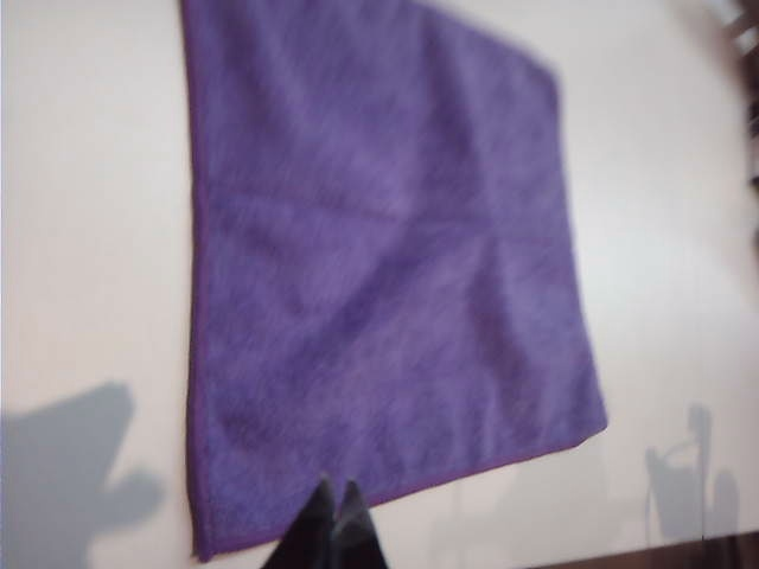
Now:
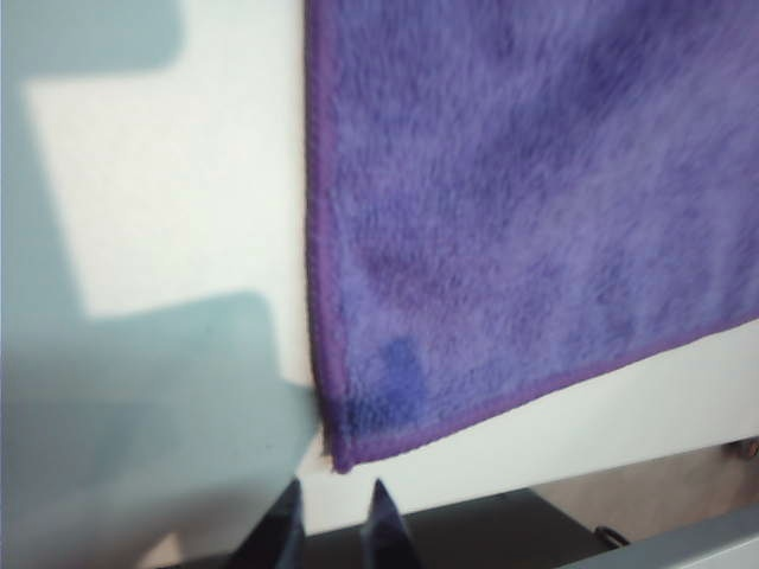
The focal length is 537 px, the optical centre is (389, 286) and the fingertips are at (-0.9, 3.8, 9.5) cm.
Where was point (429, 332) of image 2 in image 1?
[263, 466]
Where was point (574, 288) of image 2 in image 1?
[358, 440]
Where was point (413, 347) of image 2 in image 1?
[253, 476]
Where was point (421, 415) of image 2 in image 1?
[258, 522]
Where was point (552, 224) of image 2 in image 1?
[333, 398]
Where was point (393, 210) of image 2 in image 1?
[238, 390]
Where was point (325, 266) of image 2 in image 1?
[198, 421]
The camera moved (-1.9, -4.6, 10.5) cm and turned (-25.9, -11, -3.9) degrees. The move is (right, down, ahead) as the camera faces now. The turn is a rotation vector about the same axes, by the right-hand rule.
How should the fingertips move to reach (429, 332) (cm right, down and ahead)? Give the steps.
Same point in image 1: (263, 466)
Lens distortion: small
Without the rotation = (263, 466) rotated by (25.9, 11, 3.9) degrees = (370, 210)
Shift in y = 210 - 332 = -122 px
Pixels from centre = 210 - 286 = -76 px
Depth = (focal length * move down - pixels from centre * move ahead) / shift = (537 * (-4.6) - (-76) * 10.5) / (-122) = (-2470.2 - (-798)) / (-122) = -1672.2 / (-122) = 13.7 cm
Right of the camera = (x - centre x) * depth / focal length = (429 - 389) * 13.7 / 537 = 1.0 cm
Down from the camera = (y - centre y) * depth / focal length = (332 - 286) * 13.7 / 537 = 1.2 cm
From the fingertips = (right, down, depth) - fingertips = (1.0, 1.2, 13.7) - (-0.9, 3.8, 9.5) = (1.9, -2.6, 4.2) cm
Between the fingers? no
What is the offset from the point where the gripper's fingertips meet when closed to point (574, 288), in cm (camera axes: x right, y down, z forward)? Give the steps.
Same point in image 1: (358, 440)
Lens distortion: small
Without the rotation = (358, 440) rotated by (25.9, 11, 3.9) degrees = (461, 193)
Shift in x = 461 - 574 = -113 px
Pixels from centre = 461 - 389 = 72 px
Depth = (focal length * move right - pixels from centre * move ahead) / shift = (537 * (-1.9) - 72 * 10.5) / (-113) = (-1020.3 - 756) / (-113) = -1776.3 / (-113) = 15.7 cm
Right of the camera = (x - centre x) * depth / focal length = (574 - 389) * 15.7 / 537 = 5.4 cm
Down from the camera = (y - centre y) * depth / focal length = (288 - 286) * 15.7 / 537 = 0.1 cm
From the fingertips = (right, down, depth) - fingertips = (5.4, 0.1, 15.7) - (-0.9, 3.8, 9.5) = (6.3, -3.7, 6.2) cm
Between the fingers? no
